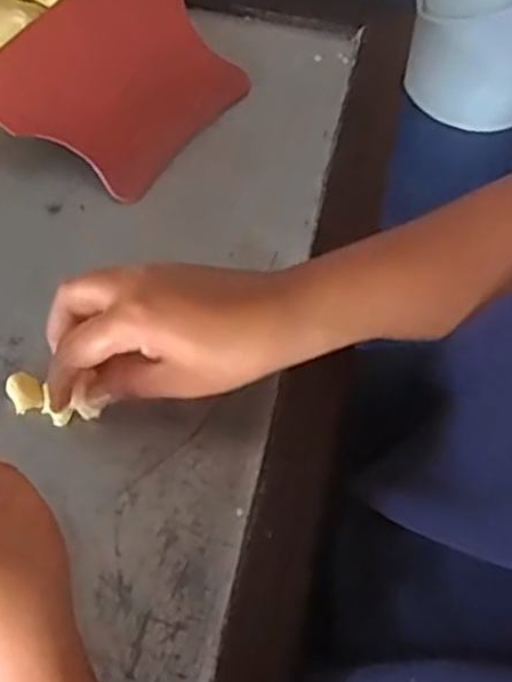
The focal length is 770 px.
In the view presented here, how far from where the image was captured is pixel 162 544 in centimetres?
42.0

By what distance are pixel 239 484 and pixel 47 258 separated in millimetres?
185

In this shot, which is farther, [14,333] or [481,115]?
[481,115]

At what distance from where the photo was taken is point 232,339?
0.387 meters

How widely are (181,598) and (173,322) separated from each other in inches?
5.71

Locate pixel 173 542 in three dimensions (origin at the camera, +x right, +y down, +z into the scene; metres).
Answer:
(-0.046, 0.107, 0.421)

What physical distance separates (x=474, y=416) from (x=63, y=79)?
335 millimetres

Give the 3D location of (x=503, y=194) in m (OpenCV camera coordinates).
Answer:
(0.126, -0.077, 0.419)

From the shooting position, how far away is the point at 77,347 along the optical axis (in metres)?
0.384

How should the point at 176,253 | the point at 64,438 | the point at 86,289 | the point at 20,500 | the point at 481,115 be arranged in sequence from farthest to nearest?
1. the point at 481,115
2. the point at 176,253
3. the point at 64,438
4. the point at 86,289
5. the point at 20,500

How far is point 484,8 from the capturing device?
1247 millimetres

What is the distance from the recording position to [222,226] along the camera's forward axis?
0.504m

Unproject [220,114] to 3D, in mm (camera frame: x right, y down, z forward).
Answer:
(-26, -157, 528)

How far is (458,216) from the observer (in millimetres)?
414

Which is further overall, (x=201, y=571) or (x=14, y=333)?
(x=14, y=333)

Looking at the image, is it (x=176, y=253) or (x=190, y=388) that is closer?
(x=190, y=388)

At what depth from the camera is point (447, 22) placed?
1280mm

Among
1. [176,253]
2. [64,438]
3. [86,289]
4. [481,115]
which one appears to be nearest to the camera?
[86,289]

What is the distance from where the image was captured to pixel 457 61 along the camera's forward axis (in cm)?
133.4

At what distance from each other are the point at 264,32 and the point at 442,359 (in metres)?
0.291

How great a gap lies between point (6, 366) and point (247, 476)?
155mm

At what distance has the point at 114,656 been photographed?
39.0 centimetres

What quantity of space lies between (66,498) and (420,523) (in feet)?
0.630
